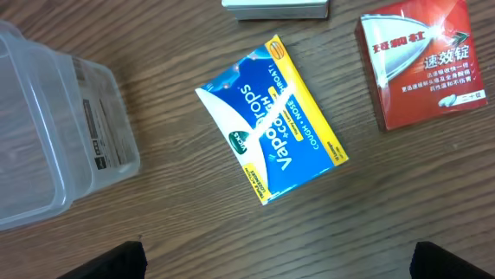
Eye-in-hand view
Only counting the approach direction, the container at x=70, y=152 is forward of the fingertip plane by 10.2 centimeters.
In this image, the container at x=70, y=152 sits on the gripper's left.
